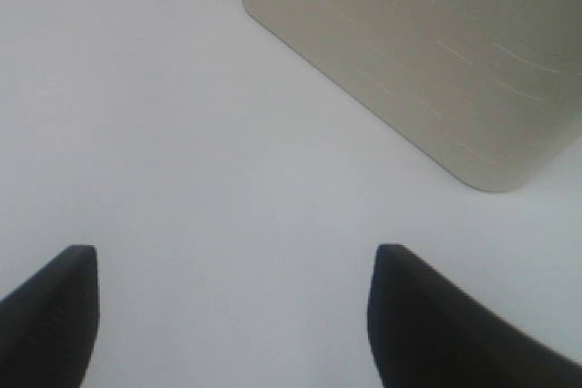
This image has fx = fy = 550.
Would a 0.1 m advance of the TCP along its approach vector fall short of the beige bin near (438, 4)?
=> yes
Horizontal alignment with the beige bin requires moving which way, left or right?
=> Aligning the TCP with the beige bin requires a shift to the right.
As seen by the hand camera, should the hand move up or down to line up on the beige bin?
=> As shown by the wrist cam, the gripper reaches the beige bin in aim by moving up.
